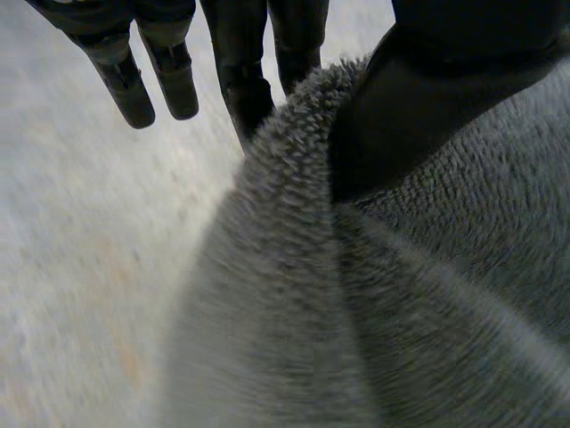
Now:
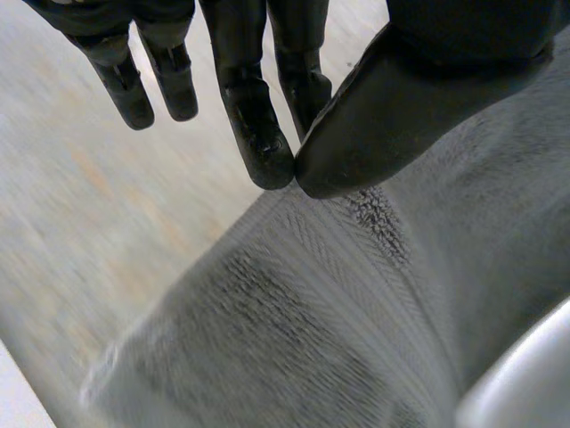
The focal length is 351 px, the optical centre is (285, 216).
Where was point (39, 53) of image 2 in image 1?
[99, 228]
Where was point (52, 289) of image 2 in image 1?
out of view
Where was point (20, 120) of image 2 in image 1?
[69, 298]
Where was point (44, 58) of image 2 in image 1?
[102, 233]
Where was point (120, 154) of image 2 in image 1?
[163, 337]
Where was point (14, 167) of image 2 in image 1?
[55, 351]
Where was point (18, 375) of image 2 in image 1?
out of view
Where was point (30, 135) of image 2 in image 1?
[77, 314]
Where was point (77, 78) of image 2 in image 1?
[131, 252]
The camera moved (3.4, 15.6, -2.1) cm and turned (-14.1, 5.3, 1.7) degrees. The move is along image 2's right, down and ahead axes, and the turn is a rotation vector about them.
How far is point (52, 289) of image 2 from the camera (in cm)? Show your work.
In image 1: out of view, so can't triangulate
Depth ≈ 49.9 cm
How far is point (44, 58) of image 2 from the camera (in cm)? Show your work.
In image 1: (102, 233)
Lens distortion: small
Corrected for the turn = (102, 233) rotated by (14.1, -5.3, -1.7) degrees = (54, 151)
Disparity in y = 151 - 58 = 93 px
Pixels from centre = 151 - 216 = -65 px
Depth = (focal length × move down - pixels from centre × move ahead) / disparity = (351 × 15.6 - (-65) × (-2.1)) / 93 = (5475.6 - 136.5) / 93 = 5339.1 / 93 = 57.4 cm
